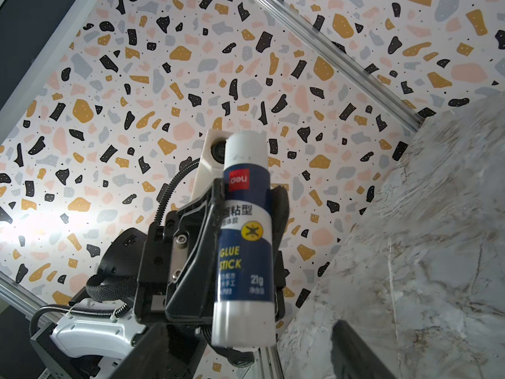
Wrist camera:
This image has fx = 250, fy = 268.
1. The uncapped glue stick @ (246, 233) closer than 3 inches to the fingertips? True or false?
True.
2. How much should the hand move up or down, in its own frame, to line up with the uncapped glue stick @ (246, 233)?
1.0 inches up.
